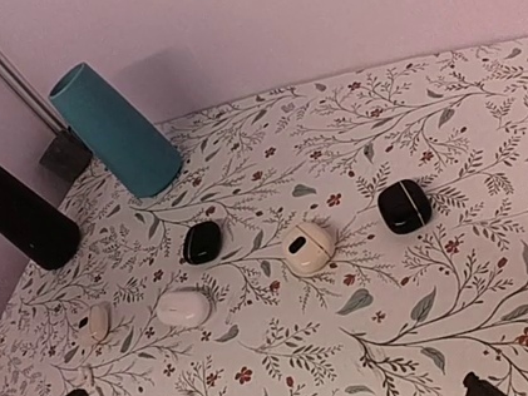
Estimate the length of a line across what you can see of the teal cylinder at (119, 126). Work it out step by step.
Physical size: about 8.5 cm
Endpoints: (93, 153), (136, 110)
Apparent size = sqrt((136 - 93)^2 + (153 - 110)^2) = 61 px
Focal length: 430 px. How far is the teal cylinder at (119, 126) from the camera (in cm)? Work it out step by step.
Distance from the camera = focal length * physical size / apparent size = 430 * 8.5 / 61 = 59.9 cm
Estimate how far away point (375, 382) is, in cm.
30.4
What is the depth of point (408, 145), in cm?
44.4
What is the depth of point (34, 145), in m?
0.834
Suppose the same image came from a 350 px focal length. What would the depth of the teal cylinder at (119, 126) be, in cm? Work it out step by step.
Distance from the camera = focal length * physical size / apparent size = 350 * 8.5 / 61 = 48.8 cm
